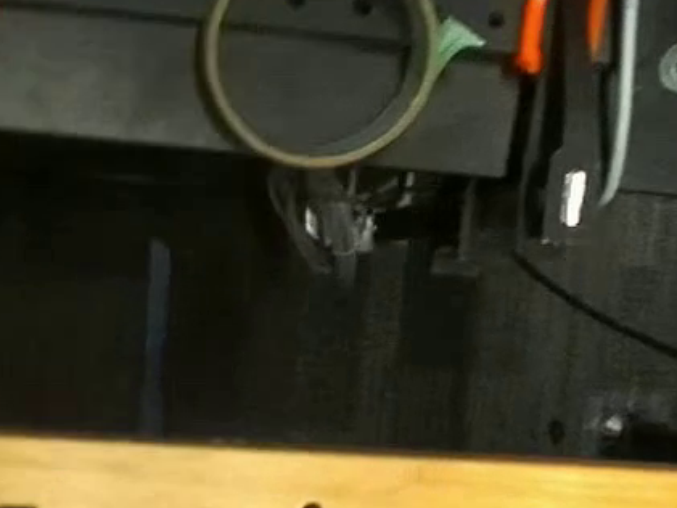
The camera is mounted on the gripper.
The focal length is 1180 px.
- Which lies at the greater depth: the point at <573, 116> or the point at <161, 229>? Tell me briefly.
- The point at <161, 229> is farther.
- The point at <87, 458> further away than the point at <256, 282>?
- no
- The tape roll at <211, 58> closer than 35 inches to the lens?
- yes
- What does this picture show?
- It is a dim, blurry view of a roll of tape with a green end and some orange-handled tools hanging on a dark surface, with a strip of light wood along the bottom.
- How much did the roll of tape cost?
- The photo doesn't show its price, so I can't tell.
